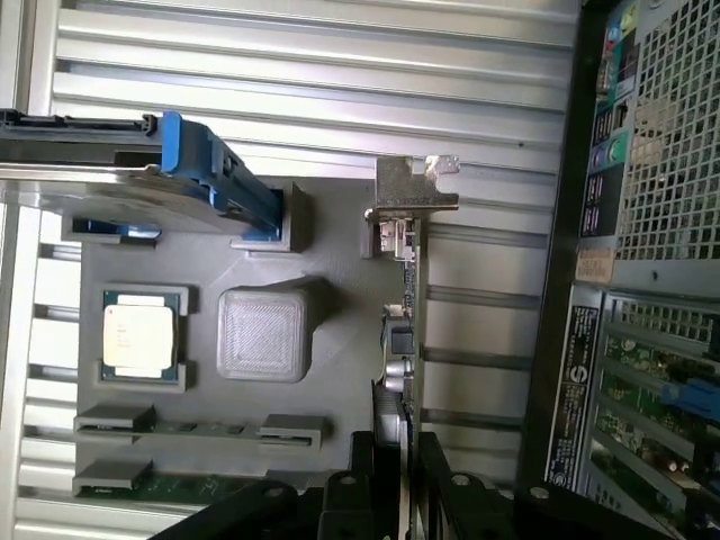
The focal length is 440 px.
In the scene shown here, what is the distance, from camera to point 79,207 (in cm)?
19.0

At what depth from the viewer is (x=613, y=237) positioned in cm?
22.0

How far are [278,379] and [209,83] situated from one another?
22.4cm

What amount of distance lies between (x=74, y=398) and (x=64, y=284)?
0.075 m

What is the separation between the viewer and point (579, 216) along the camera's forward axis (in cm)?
25.8

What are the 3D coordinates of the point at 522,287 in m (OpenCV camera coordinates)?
(0.103, 0.008, 0.279)

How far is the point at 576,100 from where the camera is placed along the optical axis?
257mm

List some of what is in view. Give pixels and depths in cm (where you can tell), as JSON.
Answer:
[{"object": "gpu", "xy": [405, 225]}, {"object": "ribbed table", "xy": [282, 68], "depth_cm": 28.1}, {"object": "gray tray", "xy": [339, 360], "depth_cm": 27.6}]

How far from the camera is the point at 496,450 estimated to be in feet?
0.922

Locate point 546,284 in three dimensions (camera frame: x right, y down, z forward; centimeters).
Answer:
(11.1, 0.5, 26.1)

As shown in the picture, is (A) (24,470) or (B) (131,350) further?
(A) (24,470)

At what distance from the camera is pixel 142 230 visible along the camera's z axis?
0.877ft

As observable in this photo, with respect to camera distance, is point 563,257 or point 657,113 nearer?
point 657,113

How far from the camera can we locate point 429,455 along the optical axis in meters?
0.112

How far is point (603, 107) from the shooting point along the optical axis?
0.245 metres

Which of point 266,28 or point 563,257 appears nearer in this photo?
point 563,257

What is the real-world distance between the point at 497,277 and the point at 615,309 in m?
0.068

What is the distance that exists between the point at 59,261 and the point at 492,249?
28.0cm
